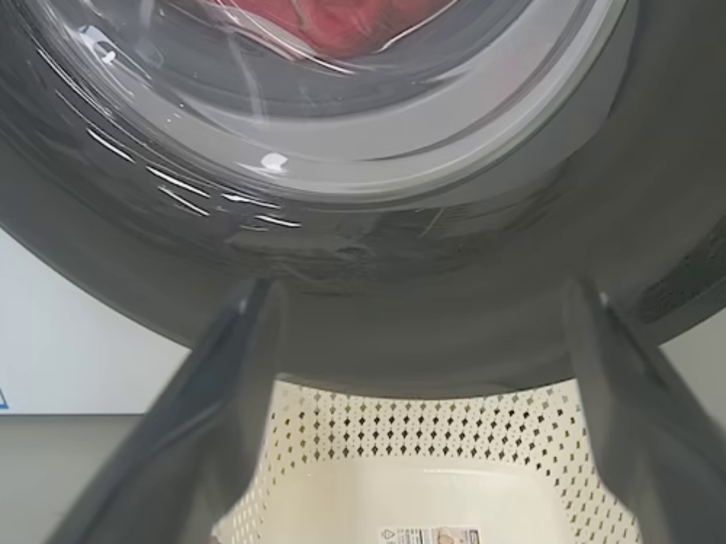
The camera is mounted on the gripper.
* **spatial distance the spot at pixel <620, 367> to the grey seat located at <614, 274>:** Grey seat not found.
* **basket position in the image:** <308, 443>
